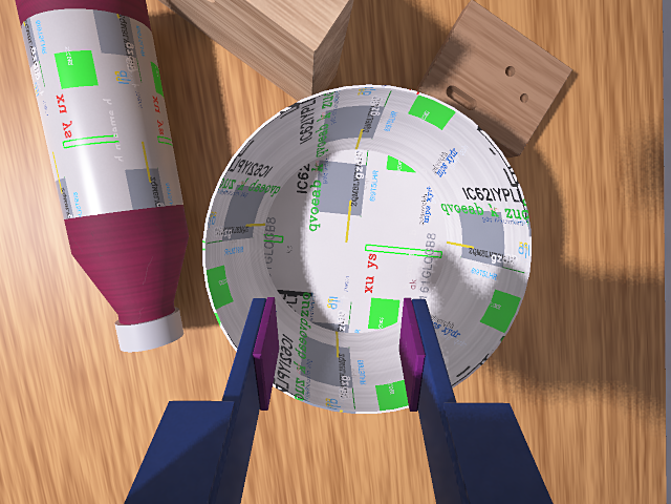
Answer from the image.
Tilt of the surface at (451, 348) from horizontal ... 72 deg
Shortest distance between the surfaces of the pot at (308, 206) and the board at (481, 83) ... 2.7 centimeters
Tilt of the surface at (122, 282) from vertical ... 68 deg
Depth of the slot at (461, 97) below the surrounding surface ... 0.7 centimeters
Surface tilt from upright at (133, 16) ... 23 deg
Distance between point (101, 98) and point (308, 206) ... 10.7 centimeters
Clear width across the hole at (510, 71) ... 0.5 centimeters
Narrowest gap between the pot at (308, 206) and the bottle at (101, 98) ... 2.3 centimeters
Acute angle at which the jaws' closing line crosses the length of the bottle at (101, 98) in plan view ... 82 deg
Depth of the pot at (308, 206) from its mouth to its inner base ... 5.5 centimeters
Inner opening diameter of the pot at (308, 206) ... 14.1 centimeters
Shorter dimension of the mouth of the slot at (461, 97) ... 0.6 centimeters
